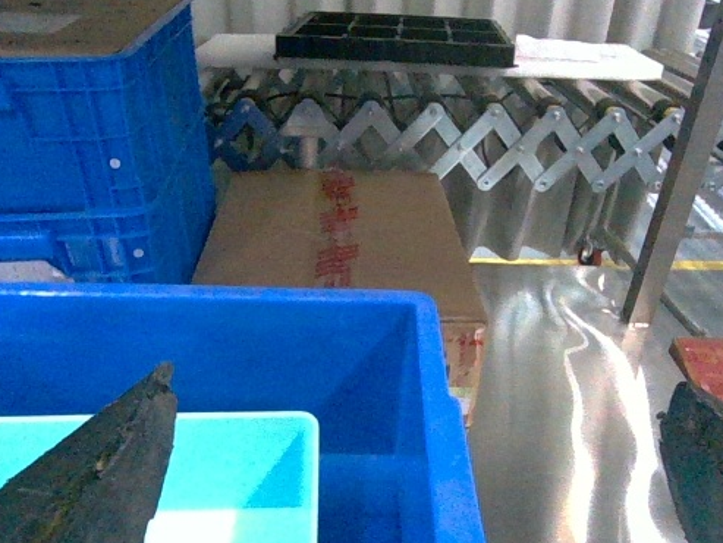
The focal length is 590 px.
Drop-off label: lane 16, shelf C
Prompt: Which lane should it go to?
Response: It should go to lane 16.

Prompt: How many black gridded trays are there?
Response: There is one black gridded tray.

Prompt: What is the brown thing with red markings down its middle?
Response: It is a cardboard box.

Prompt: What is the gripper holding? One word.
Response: Nothing

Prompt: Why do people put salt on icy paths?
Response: Salt lowers the freezing point of water, so it helps the ice melt.

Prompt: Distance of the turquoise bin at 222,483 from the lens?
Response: 46.3 cm

